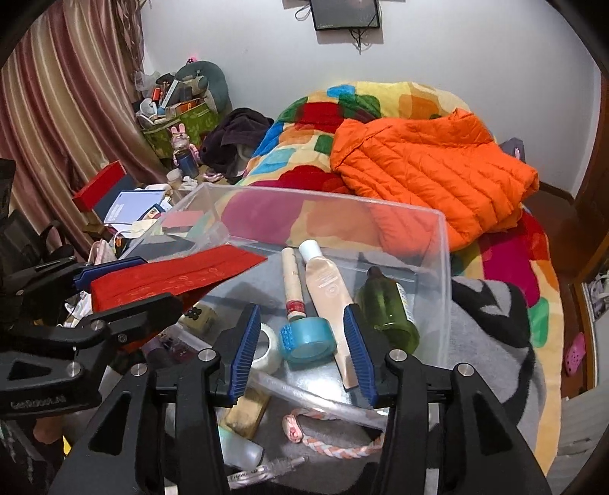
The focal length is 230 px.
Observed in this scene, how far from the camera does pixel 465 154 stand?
14.88 inches

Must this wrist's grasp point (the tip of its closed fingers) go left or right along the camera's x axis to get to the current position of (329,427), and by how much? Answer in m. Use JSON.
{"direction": "right", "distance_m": 0.020}

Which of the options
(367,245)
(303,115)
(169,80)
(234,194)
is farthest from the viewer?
(169,80)

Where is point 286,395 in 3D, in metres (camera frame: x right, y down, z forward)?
(-0.006, 0.063, 0.090)

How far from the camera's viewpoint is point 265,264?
252mm

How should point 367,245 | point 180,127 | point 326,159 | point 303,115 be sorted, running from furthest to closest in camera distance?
point 180,127, point 303,115, point 326,159, point 367,245

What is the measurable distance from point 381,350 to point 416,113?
77.8 centimetres

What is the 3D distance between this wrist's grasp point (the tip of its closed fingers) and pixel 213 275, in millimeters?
63

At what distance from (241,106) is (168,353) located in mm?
1886

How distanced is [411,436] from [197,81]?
6.437ft

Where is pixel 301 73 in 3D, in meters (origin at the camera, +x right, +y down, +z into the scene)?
(0.013, -1.223, 1.267)

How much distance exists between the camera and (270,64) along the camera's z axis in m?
1.246

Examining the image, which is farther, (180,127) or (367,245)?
(180,127)

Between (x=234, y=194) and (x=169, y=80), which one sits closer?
(x=234, y=194)

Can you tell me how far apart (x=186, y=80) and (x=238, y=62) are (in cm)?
42.4

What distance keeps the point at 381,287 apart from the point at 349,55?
5.259 feet

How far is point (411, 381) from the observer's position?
6.2 cm

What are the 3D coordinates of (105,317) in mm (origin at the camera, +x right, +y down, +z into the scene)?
(-89, 30, 77)

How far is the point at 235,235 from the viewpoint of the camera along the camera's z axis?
29.1cm

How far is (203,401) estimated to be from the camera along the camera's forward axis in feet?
0.180

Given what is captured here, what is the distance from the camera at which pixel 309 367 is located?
0.164 meters

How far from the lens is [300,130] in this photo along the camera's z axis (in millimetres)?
654

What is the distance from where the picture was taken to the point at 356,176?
0.423 m

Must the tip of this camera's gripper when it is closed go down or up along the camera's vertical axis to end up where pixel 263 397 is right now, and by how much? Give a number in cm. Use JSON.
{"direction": "down", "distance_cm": 6.8}

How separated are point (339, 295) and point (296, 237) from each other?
8.6 centimetres

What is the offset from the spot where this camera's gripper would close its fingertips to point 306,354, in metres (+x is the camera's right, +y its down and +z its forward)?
(0.004, 0.033, 0.021)

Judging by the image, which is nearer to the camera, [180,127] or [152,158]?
[180,127]
